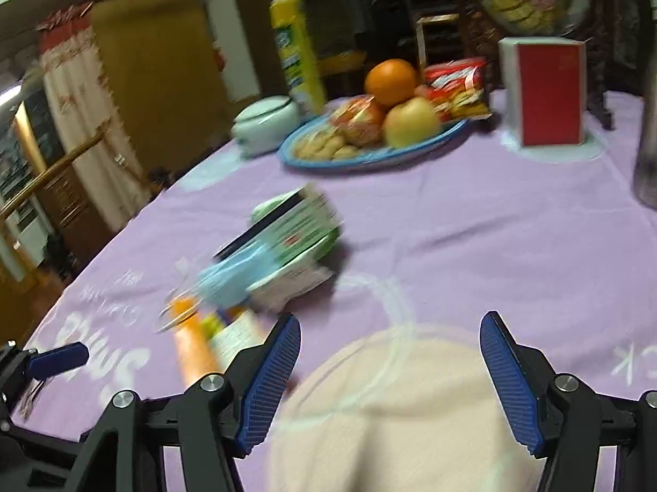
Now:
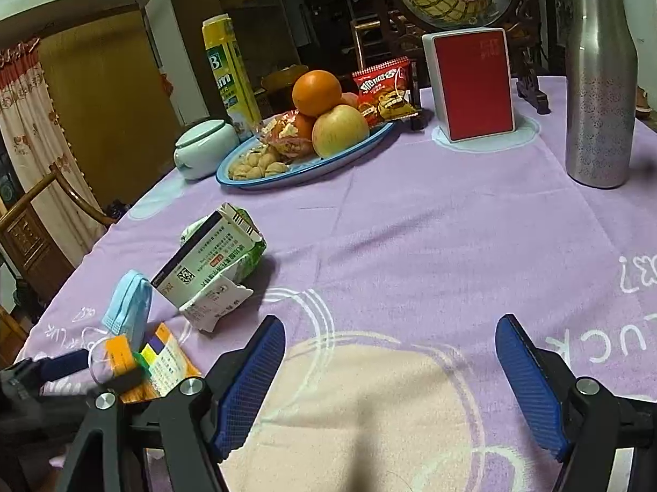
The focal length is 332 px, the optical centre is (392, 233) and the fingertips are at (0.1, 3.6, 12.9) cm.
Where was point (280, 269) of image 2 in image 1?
[355, 255]
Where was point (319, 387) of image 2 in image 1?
[398, 378]
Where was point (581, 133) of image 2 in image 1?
[651, 158]
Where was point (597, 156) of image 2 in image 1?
out of view
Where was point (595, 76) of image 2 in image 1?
out of view
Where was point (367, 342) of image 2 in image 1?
[448, 336]
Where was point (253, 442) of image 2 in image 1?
[319, 431]
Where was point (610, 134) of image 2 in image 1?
out of view
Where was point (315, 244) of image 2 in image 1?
[392, 234]
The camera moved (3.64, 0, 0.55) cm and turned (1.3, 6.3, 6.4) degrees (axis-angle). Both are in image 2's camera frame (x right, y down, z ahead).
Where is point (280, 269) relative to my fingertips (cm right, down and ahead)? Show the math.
In image 1: (355, 255)
Lens distortion: too large to triangulate
Depth ≈ 28.0 cm
Right of the camera ≈ -9.8 cm
Down from the camera ≈ 3.1 cm
From the fingertips = (right, down, depth) − fingertips = (-9.8, 3.1, 28.0) − (0.1, 3.6, 12.9) = (-9.9, -0.5, 15.1) cm
Between the fingers? no
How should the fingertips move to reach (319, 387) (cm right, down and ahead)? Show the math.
In image 1: (398, 378)
Lens distortion: too large to triangulate
Depth ≈ 18.0 cm
Right of the camera ≈ -4.3 cm
Down from the camera ≈ 9.2 cm
From the fingertips = (right, down, depth) − fingertips = (-4.3, 9.2, 18.0) − (0.1, 3.6, 12.9) = (-4.4, 5.6, 5.1) cm
Between the fingers? no
